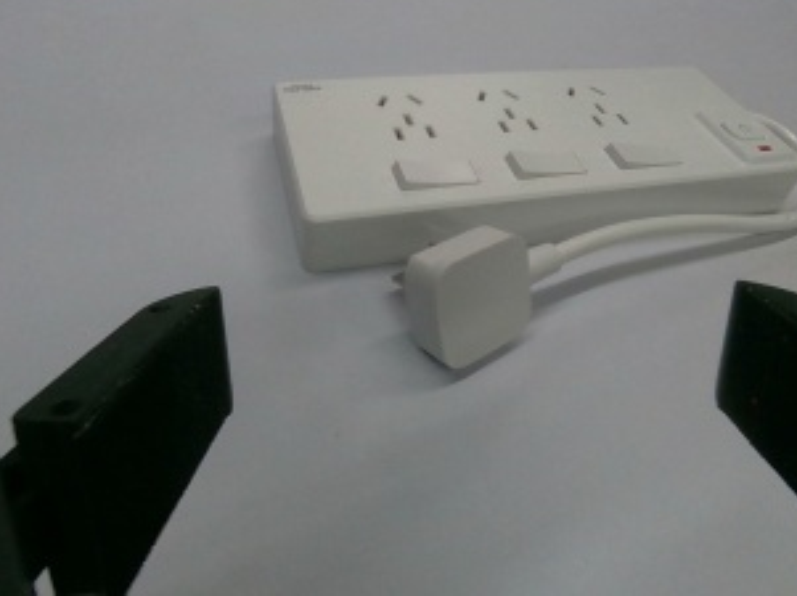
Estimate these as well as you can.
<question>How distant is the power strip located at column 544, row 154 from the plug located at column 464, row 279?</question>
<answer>81 mm</answer>
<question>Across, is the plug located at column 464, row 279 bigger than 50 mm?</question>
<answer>No</answer>
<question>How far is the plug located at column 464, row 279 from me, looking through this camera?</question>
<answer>163 mm</answer>
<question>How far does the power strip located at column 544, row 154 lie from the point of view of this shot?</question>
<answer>218 mm</answer>
